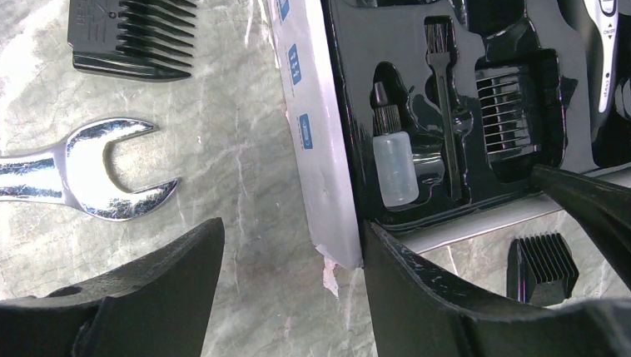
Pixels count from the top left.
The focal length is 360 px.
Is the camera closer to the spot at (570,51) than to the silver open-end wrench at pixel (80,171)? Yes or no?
No.
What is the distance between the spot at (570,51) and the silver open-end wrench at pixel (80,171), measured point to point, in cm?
24.6 cm.
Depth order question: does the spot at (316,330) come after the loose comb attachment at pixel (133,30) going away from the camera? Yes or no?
Yes.
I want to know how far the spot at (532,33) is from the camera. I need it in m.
0.181 m.
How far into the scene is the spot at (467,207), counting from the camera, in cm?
17.0 cm.
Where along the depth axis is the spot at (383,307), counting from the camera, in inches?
4.2 in.
